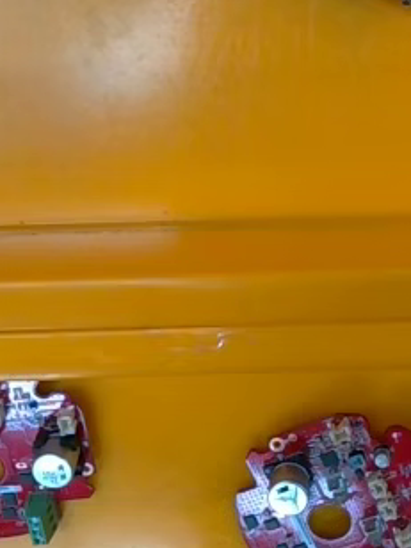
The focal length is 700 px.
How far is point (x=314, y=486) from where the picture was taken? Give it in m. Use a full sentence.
Looking through the camera, point (x=314, y=486) is about 0.271 metres away.
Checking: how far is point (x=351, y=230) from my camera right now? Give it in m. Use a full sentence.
Point (x=351, y=230) lies at roughly 0.248 metres from the camera.
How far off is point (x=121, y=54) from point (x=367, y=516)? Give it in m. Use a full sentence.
The distance from point (x=367, y=516) to point (x=121, y=54) is 0.197 metres.
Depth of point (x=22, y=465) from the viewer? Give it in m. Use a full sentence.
The z-distance from the camera to point (x=22, y=465) is 0.271 metres.
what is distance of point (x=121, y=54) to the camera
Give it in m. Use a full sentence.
As far as I can tell, point (x=121, y=54) is 0.247 metres from the camera.
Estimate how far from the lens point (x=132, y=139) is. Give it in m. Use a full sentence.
Point (x=132, y=139) has a depth from the camera of 0.254 metres.
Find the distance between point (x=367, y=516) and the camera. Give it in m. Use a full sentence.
Point (x=367, y=516) sits 0.272 metres from the camera.
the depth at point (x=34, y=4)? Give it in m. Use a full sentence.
The z-distance from the camera to point (x=34, y=4) is 0.244 metres.
